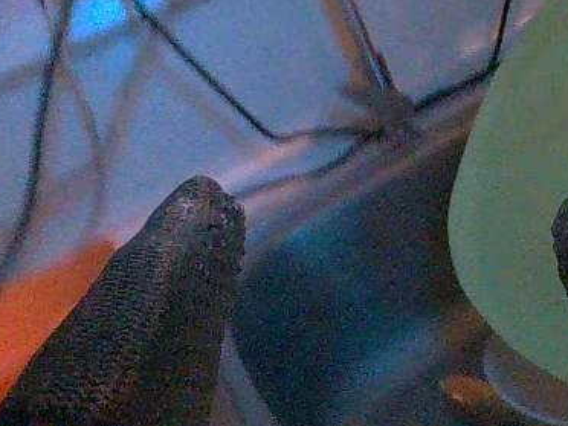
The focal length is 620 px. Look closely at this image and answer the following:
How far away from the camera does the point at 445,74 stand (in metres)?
0.648

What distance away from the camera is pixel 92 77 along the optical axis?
1.759ft

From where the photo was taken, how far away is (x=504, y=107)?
0.408 meters

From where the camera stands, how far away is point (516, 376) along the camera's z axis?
0.434 m

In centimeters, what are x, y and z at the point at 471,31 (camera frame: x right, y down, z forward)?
(20.5, -19.8, 64.8)

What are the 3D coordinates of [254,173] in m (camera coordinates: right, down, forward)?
(-0.027, -0.038, 0.603)

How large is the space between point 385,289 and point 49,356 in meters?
0.507

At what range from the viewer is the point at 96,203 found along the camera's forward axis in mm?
567

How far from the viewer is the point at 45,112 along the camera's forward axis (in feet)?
1.722

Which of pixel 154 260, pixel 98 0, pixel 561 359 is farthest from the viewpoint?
pixel 98 0

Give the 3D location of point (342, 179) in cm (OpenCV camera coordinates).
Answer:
(5.5, -3.1, 57.1)

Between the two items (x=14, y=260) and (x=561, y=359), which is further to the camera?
(x=14, y=260)

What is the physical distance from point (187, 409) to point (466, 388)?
1.516 feet

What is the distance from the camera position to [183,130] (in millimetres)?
574

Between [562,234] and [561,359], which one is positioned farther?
[561,359]

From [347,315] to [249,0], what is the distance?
11.72 inches

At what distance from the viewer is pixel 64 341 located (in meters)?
0.069

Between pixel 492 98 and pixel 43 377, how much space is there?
15.86 inches

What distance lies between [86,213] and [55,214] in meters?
0.025

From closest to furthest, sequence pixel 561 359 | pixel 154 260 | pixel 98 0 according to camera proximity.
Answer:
pixel 154 260 < pixel 561 359 < pixel 98 0

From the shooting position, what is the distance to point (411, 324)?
565 mm

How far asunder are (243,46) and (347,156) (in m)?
0.146

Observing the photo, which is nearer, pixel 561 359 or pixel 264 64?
pixel 561 359
